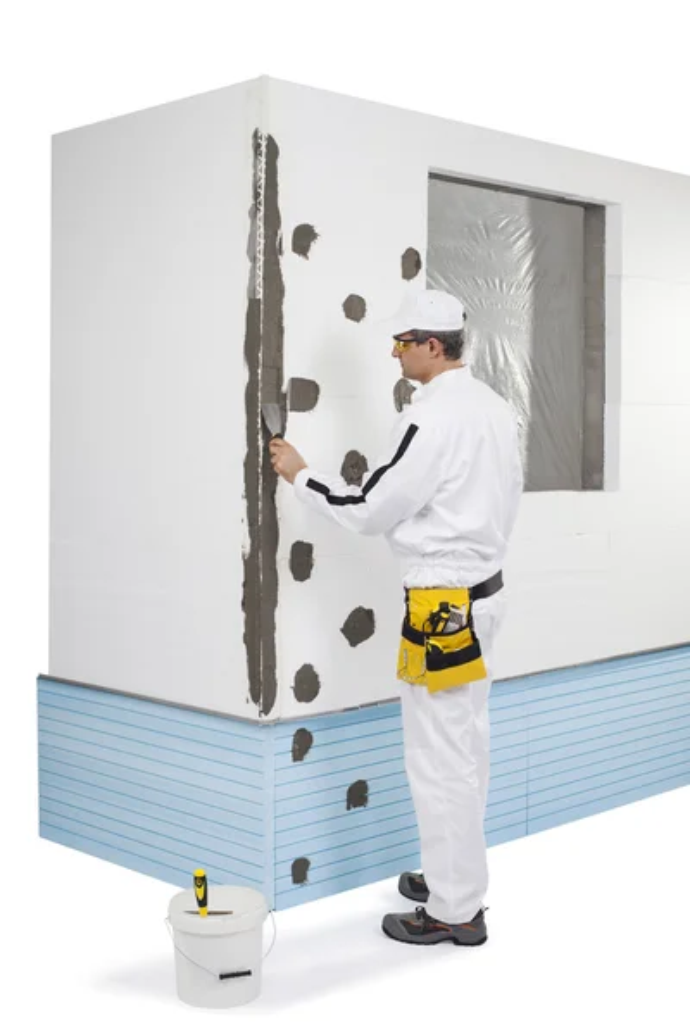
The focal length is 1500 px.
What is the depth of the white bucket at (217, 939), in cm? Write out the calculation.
Endpoints: (217, 886), (217, 1008)
Real size ≈ 29.4 cm
Size in pixels = 1008 − 886 = 122 px
Depth = focal length × real size / size in pixels = 1500 × 29.4 / 122 = 361.5 cm
